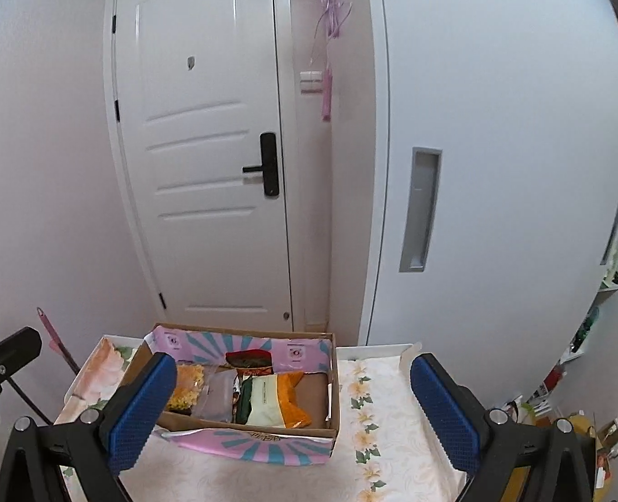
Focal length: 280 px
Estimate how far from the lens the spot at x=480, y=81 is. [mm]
~293 mm
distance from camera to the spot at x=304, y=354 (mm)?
~428 mm
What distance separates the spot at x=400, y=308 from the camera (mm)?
~472 mm
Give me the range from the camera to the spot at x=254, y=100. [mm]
~991 mm
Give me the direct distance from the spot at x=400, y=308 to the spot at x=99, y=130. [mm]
~1354 mm
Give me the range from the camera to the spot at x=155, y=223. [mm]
~1224 mm
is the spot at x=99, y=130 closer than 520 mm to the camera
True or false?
false
